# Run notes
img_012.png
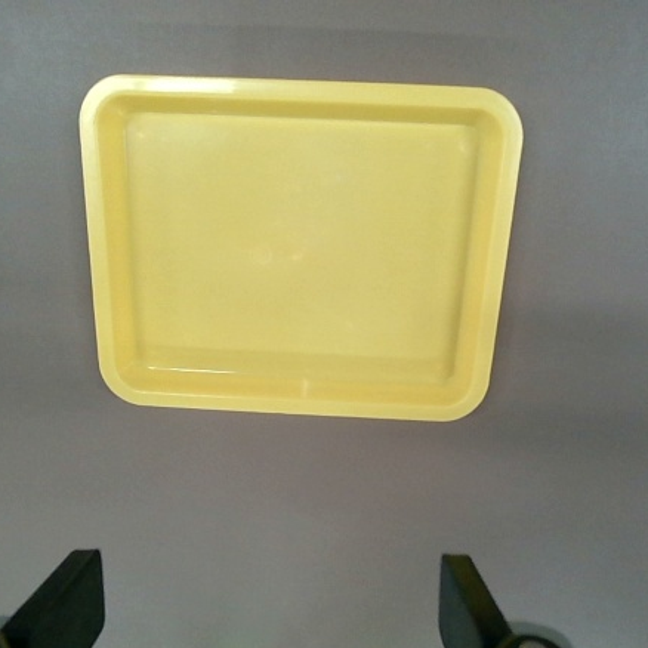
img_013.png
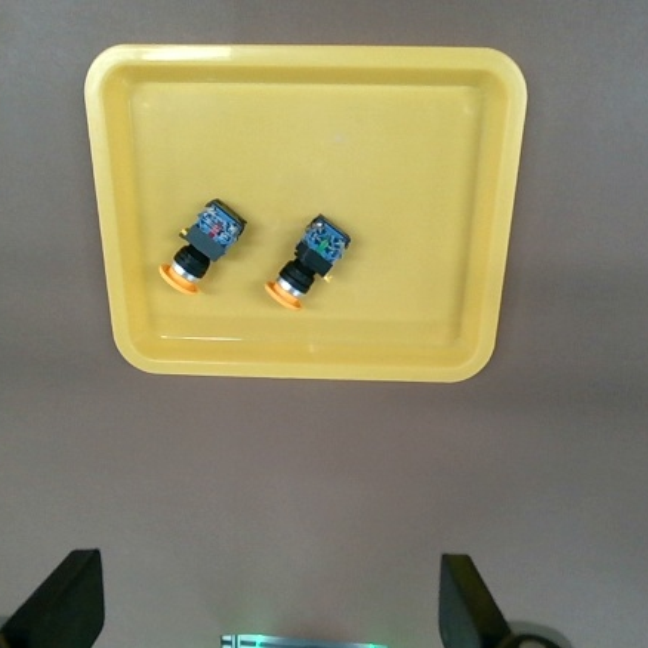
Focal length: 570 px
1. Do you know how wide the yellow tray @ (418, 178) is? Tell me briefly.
Looks like 13.2 inches.
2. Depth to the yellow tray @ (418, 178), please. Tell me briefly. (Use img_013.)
I'd estimate 18.6 inches.
